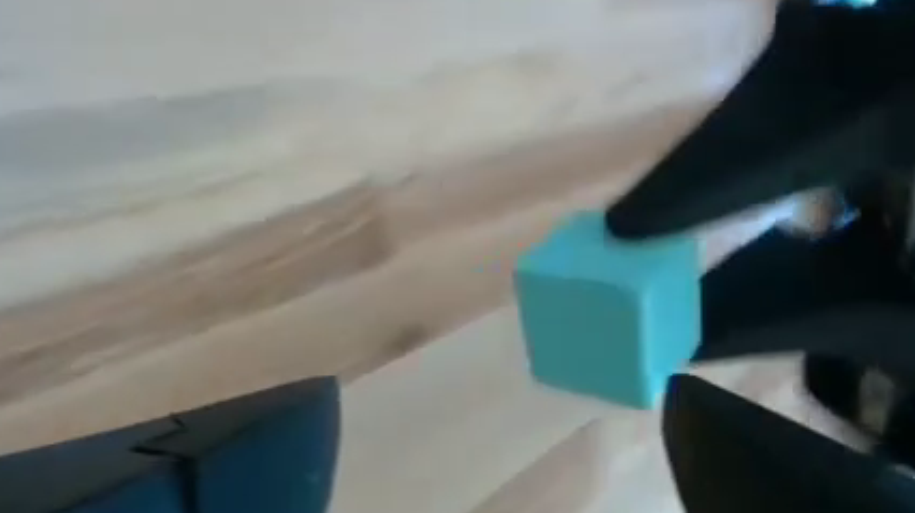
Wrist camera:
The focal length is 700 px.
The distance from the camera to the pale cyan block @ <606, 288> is 14.4 cm.
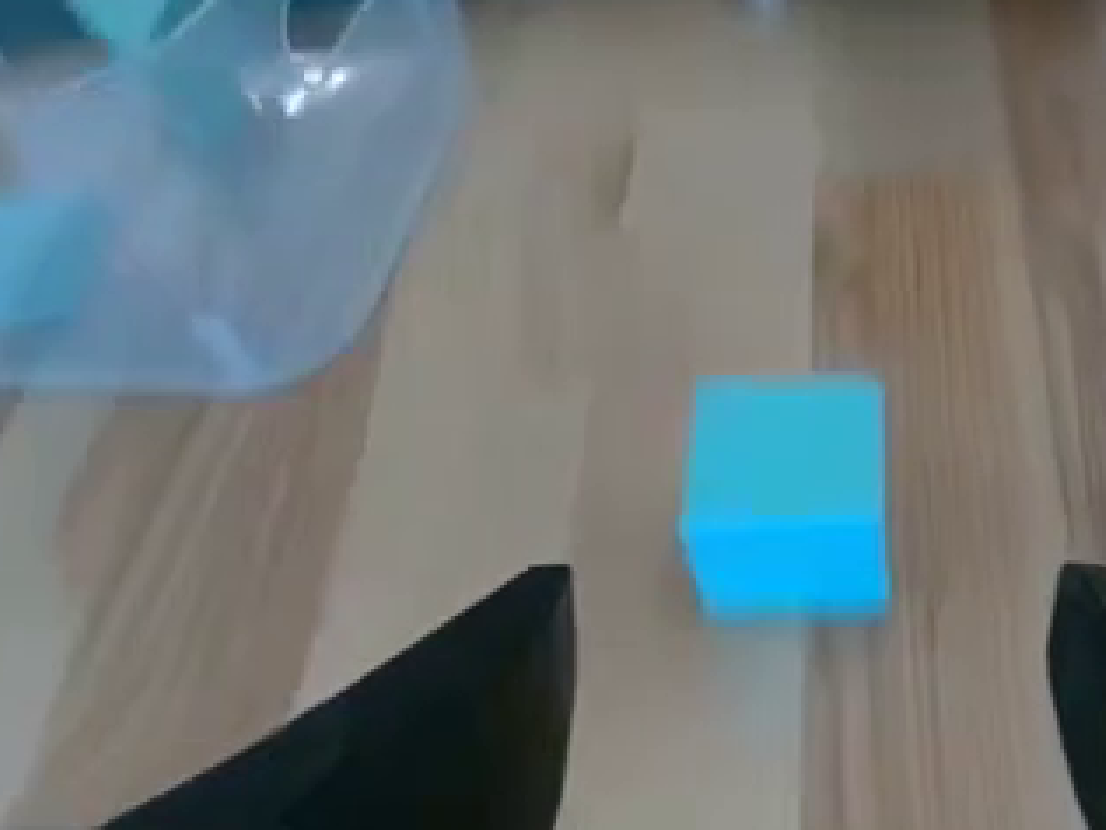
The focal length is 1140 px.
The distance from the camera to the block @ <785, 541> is 17.6 cm.
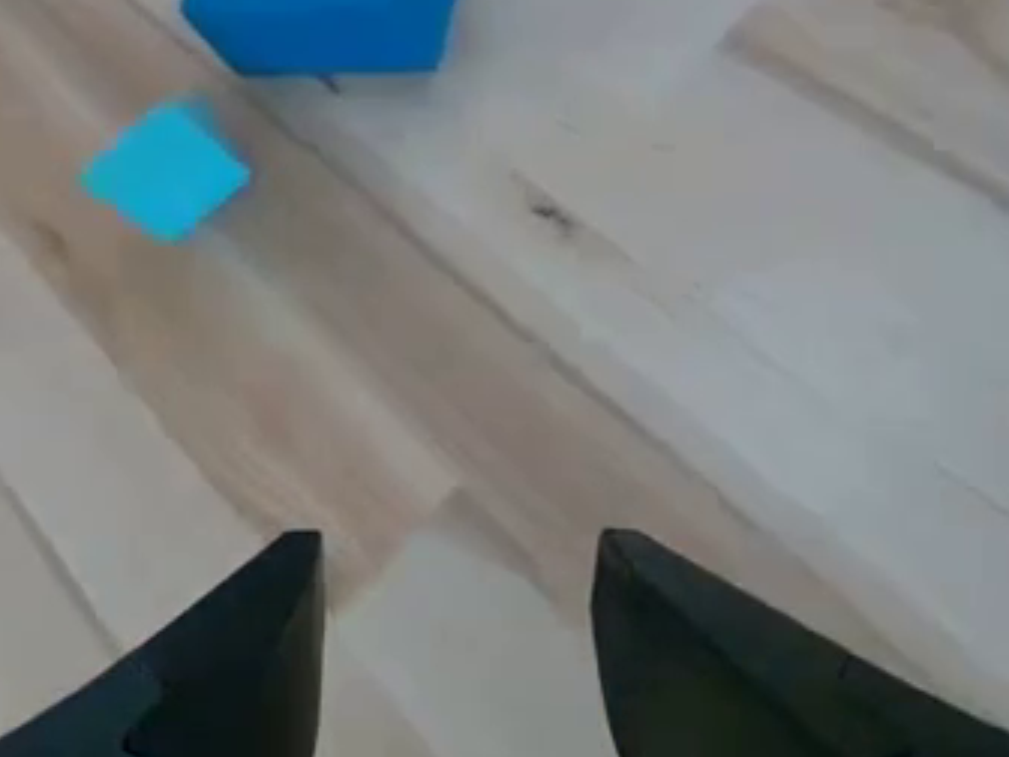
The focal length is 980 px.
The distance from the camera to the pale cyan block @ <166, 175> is 24.6 cm.
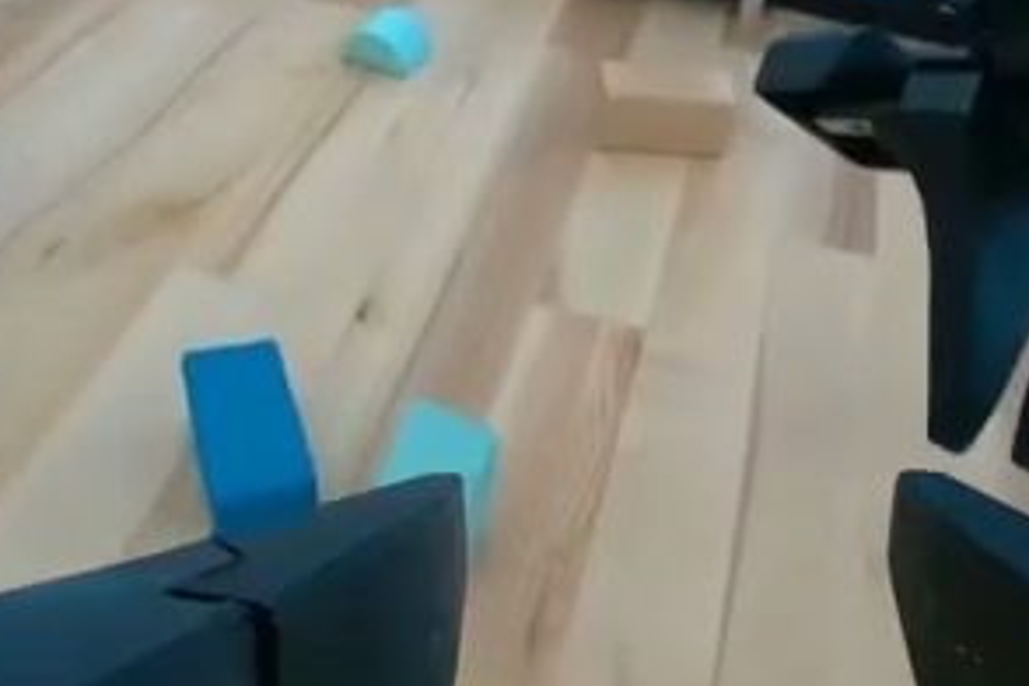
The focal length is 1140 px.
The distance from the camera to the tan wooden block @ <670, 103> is 51.2 cm.
